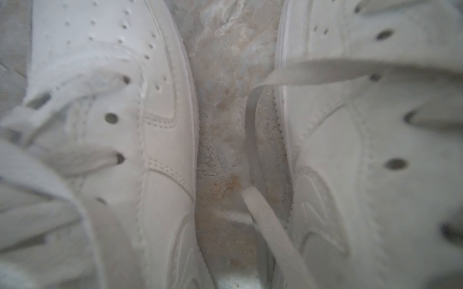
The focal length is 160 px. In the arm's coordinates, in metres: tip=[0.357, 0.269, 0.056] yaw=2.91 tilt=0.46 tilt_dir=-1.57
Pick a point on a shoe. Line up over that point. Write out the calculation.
Shoe: pixel (102, 128)
Where the gripper would land: (230, 218)
Gap right in the picture ≈ -0.044 m
Gap up in the picture ≈ 0.060 m
Picture right, in the arm's axes = (cos(yaw), sin(yaw)) = (cos(2.91), sin(2.91)) = (-0.973, 0.230)
Picture up, in the arm's axes = (-sin(yaw), cos(yaw)) = (-0.230, -0.973)
Move = gap right × picture right + gap up × picture up = -0.044 × (-0.973, 0.230) + 0.060 × (-0.230, -0.973) = (0.029, -0.068) m
Goal = tip + move = (0.357, 0.269) + (0.029, -0.068) = (0.386, 0.201) m
Distance to move = √(0.029² + (-0.068)²) = 0.074 m
Lined up before the move (within 0.02 m)? 0.074 ≥ 0.02, so no
